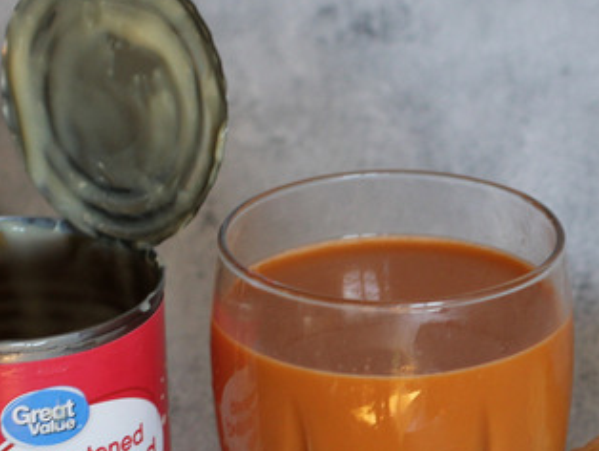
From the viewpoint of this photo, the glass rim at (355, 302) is 57.8 centimetres away.
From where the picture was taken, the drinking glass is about 58.2 centimetres away.
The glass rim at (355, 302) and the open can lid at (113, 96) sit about 8.6 centimetres from each other.
